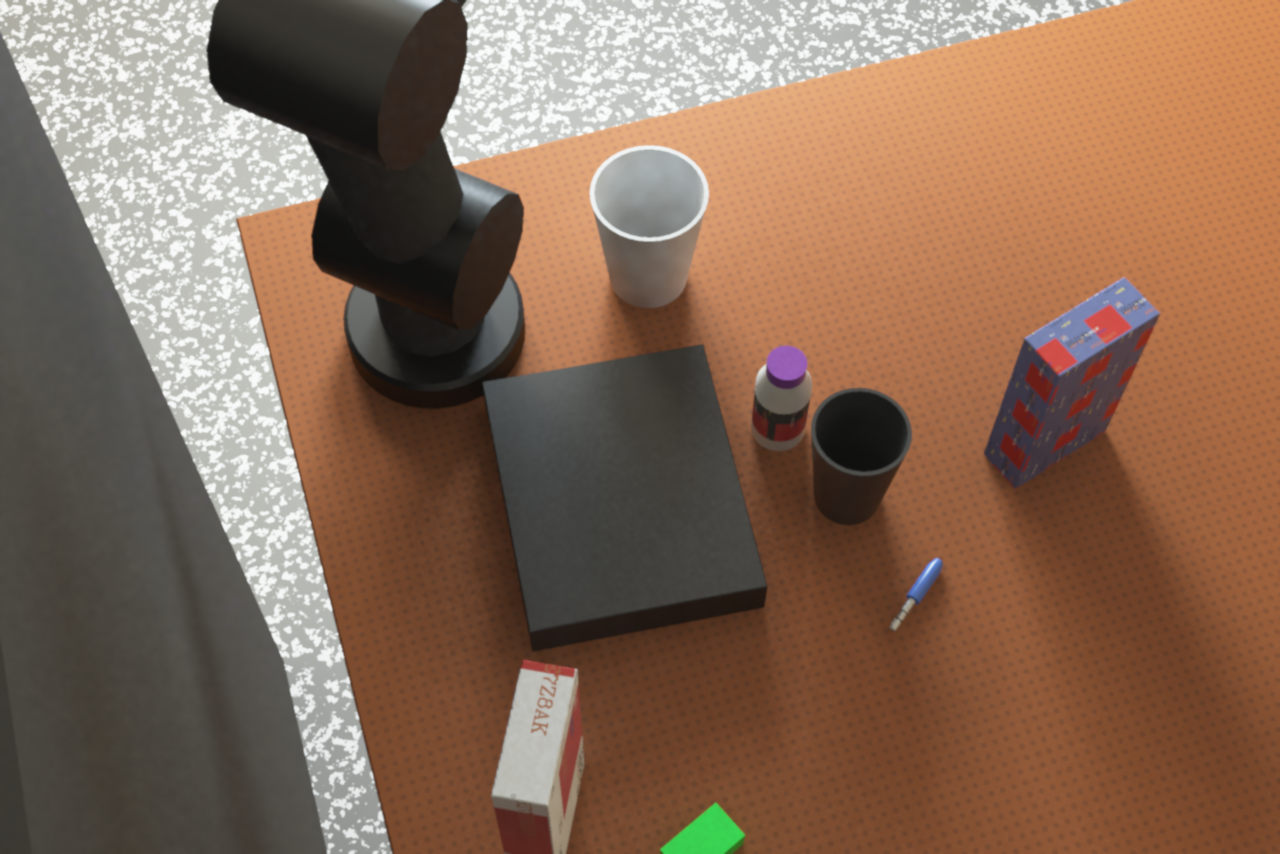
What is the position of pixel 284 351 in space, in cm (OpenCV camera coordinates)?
(-28.6, -6.1, 143.3)

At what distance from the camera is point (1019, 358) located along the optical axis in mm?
1262

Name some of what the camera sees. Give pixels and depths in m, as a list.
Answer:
- bottle [781,399]: 1.326 m

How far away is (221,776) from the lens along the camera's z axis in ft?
4.51

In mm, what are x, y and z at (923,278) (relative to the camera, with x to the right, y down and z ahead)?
(234, -123, 1470)

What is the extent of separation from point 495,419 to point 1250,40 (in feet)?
2.56

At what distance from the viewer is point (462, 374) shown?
4.532 feet

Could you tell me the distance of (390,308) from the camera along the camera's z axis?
4.424ft

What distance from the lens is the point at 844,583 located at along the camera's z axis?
1333mm

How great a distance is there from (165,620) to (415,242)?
333mm

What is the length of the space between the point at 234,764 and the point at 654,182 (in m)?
0.59

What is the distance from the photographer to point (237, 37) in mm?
1048

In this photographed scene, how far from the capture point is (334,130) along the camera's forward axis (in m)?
1.06

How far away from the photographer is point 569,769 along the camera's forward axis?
116.0cm

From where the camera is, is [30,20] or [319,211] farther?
[30,20]

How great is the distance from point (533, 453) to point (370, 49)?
0.40m

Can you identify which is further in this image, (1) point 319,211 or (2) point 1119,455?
(2) point 1119,455

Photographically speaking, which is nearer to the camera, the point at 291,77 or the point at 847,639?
the point at 291,77
